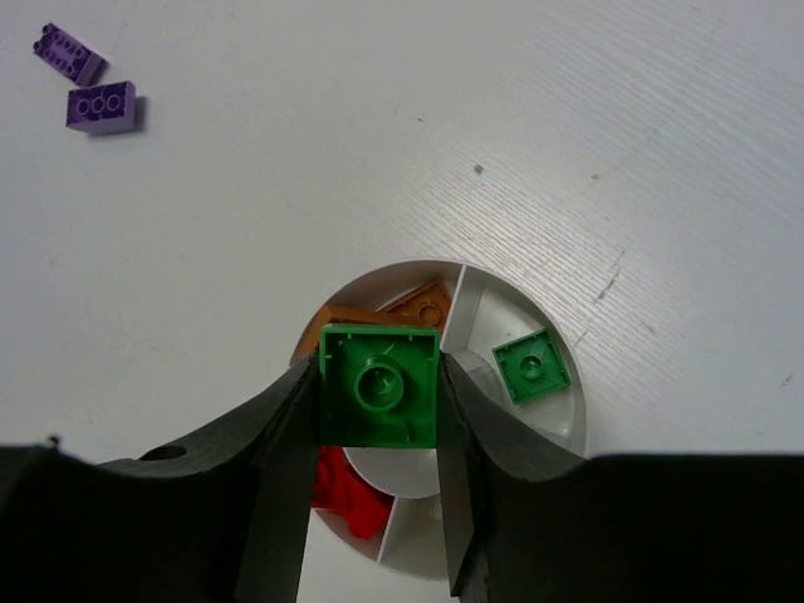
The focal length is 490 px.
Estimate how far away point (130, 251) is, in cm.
40.4
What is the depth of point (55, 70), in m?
0.444
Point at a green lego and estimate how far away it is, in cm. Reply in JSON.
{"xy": [378, 369], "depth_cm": 13.3}
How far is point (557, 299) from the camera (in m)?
0.305
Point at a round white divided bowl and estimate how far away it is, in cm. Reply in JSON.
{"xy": [493, 313], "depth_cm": 26.5}
